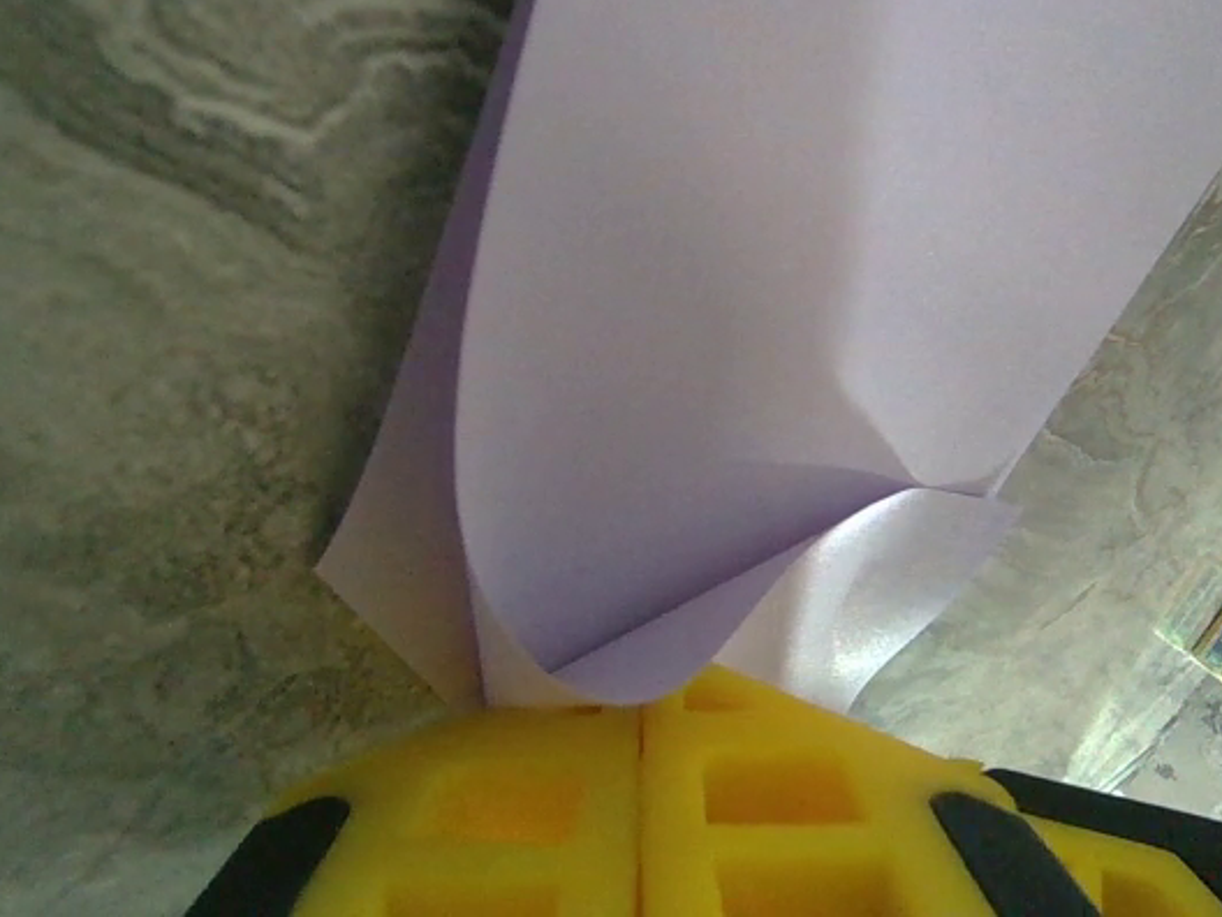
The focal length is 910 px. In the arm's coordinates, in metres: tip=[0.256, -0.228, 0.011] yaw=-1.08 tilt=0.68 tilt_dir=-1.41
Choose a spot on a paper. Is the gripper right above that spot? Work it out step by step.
Paper: at (869, 93)
Spot straight below the gripper: (625, 695)
Error right in the picture: about 0.023 m
Error up in the picture: about 0.058 m
Picture right, in the arm's axes = (cos(yaw), sin(yaw)) = (cos(-1.08), sin(-1.08)) = (0.471, -0.882)
Picture up, in the arm's axes = (-sin(yaw), cos(yaw)) = (0.882, 0.471)
Move = error right * picture right + error up * picture up = 0.023 * (0.471, -0.882) + 0.058 * (0.882, 0.471) = (0.062, 0.007) m
Target = tip + move = (0.256, -0.228) + (0.062, 0.007) = (0.318, -0.221) m
Length of the move = sqrt(0.062^2 + 0.007^2) = 0.062 m
Lined up (within 0.02 m)? 0.062 >= 0.02, so no
